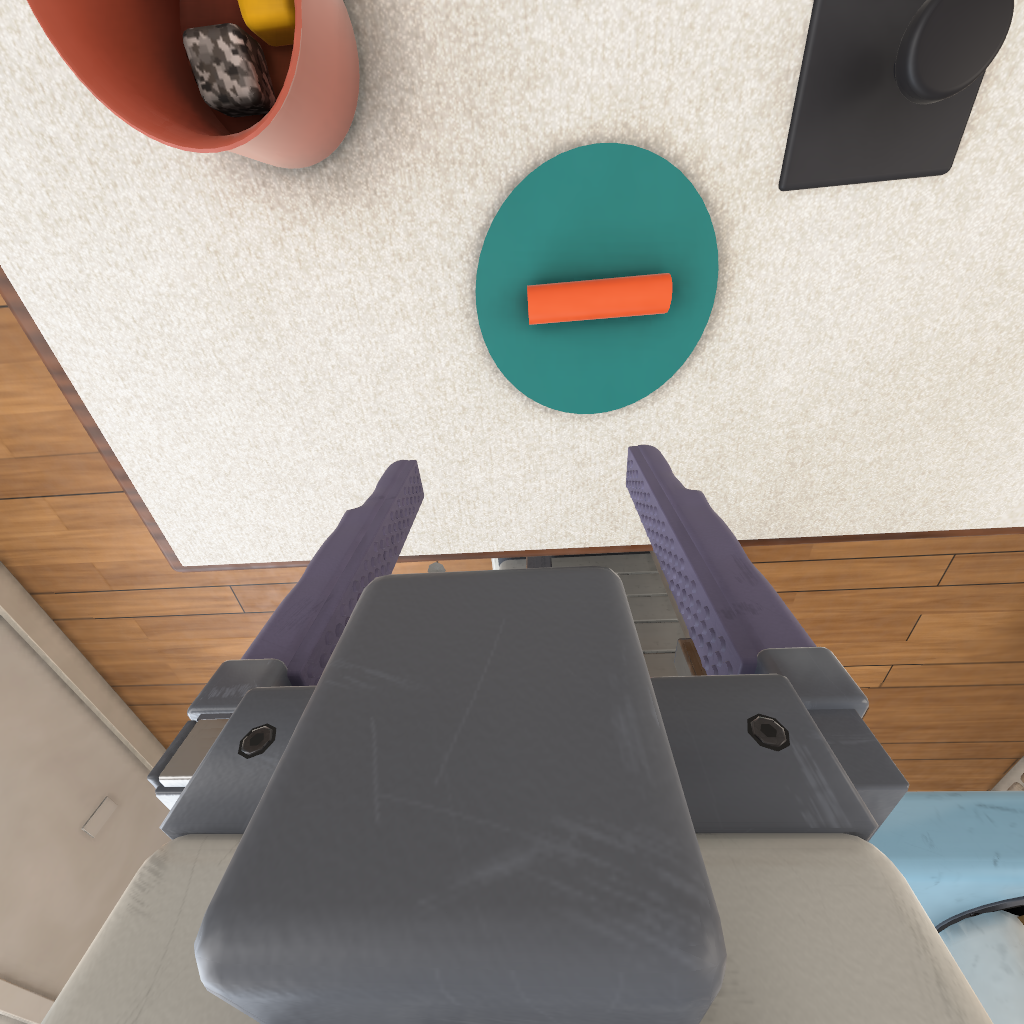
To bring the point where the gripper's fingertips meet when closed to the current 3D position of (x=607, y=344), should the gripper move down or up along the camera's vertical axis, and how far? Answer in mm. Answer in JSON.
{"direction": "up", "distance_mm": 117}

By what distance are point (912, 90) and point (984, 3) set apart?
3.6 centimetres

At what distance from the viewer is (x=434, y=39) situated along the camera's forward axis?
0.260 metres

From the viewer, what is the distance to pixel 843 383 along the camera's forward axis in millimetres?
357

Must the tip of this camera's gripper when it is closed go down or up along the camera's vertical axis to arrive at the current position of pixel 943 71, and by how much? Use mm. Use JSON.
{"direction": "up", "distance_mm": 217}

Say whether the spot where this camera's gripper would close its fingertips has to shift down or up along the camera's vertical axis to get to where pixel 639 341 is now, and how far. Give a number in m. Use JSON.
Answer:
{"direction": "up", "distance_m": 0.119}

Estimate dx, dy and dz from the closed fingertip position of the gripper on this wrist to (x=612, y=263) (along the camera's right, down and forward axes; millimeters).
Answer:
(69, -165, 141)

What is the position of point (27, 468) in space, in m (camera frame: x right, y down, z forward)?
(-1.462, -0.131, 1.281)

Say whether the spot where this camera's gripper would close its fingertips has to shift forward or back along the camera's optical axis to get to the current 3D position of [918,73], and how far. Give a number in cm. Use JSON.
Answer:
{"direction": "forward", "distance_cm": 5.8}

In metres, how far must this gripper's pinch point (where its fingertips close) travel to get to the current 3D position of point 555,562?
0.944

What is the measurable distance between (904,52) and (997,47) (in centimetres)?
4.4

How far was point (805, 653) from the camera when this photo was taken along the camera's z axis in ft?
0.240

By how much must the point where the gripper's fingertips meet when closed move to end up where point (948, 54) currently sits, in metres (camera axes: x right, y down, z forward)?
(0.224, -0.223, 0.054)

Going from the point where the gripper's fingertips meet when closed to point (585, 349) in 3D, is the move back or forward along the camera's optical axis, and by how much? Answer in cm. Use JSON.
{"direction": "forward", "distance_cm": 17.2}

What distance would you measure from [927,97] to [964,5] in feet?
0.110

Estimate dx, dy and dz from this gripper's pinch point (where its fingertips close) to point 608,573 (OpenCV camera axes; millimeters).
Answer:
(7, 23, -119)

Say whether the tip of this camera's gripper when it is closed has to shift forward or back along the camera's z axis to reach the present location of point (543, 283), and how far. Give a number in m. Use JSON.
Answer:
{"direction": "forward", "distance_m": 0.149}

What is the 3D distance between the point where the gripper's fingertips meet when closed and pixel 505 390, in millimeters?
220

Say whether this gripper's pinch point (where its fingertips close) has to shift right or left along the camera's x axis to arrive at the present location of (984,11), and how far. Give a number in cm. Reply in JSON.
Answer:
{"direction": "right", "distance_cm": 23.3}

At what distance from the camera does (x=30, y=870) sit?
1.537 m
